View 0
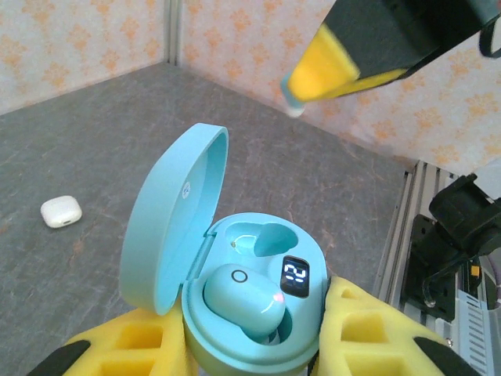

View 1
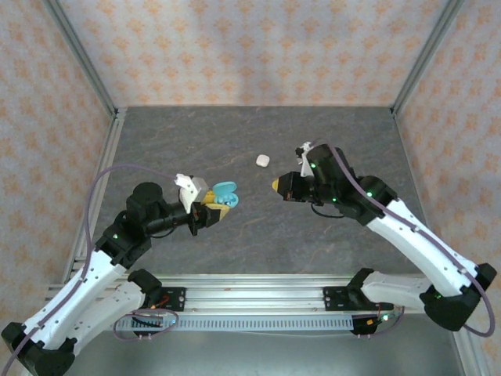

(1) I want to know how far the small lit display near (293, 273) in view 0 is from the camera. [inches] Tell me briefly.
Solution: Close to 3.5 inches.
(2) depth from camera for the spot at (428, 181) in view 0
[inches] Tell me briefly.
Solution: 26.1 inches, roughly.
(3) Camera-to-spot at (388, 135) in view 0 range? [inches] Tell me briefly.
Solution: 28.8 inches or so.
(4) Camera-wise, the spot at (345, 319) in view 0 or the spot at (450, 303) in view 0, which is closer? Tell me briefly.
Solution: The spot at (345, 319) in view 0, it seems.
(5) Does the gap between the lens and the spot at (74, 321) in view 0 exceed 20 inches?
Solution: No.
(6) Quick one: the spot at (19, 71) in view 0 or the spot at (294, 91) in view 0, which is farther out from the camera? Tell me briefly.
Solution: The spot at (19, 71) in view 0 is deeper.
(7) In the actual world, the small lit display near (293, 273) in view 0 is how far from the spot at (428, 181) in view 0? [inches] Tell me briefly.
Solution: Roughly 27.1 inches in a straight line.
